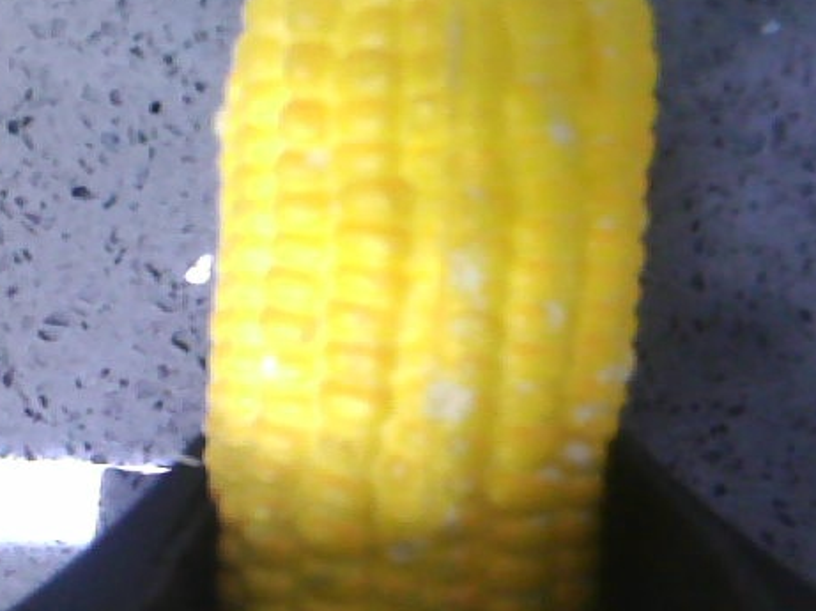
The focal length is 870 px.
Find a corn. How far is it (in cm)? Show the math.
Pixel: (436, 119)
Opposite edges: (216, 278), (638, 292)
Span in the image = sqrt((638 - 216)^2 + (292 - 278)^2) = 422 px
Physical span ≈ 4.4 cm
Depth = focal length * physical span / span in the image = 870 * 4.4 / 422 = 9.1 cm
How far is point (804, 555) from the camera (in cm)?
13.0
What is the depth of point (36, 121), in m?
0.135
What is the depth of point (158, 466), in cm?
13.3
